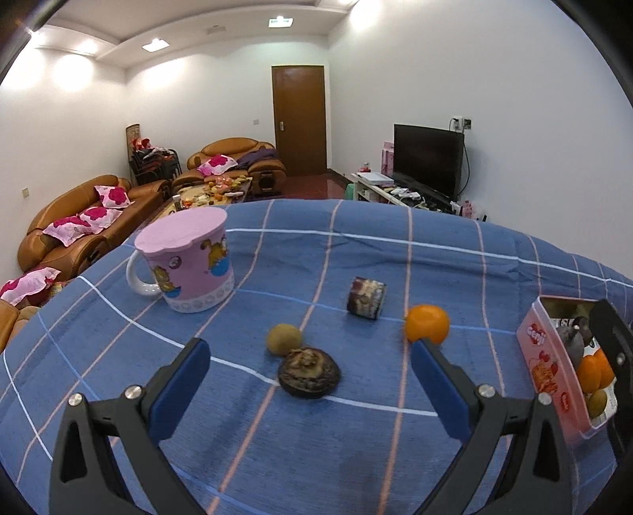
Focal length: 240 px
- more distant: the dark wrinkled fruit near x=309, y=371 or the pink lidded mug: The pink lidded mug
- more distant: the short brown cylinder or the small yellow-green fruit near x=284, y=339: The short brown cylinder
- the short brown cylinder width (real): 3.1 cm
